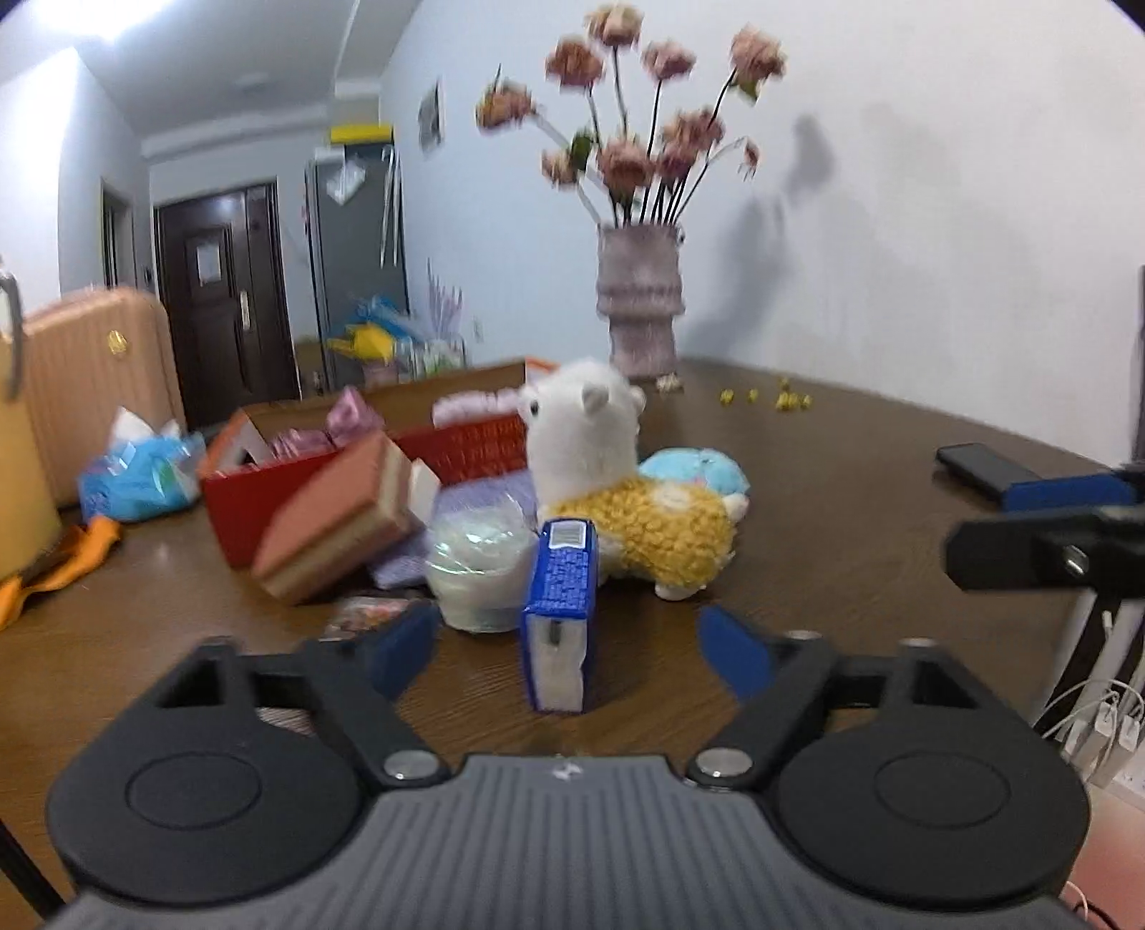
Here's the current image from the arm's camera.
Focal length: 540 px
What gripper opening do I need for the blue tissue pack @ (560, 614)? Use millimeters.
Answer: Around 26 mm, I'd say.
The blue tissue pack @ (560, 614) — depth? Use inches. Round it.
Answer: 7 in.
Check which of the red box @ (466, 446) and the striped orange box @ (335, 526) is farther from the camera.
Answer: The red box sits farther back.
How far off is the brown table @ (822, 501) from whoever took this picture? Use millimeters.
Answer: 373 mm.
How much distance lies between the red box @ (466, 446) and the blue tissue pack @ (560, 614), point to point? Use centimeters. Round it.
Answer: About 21 cm.
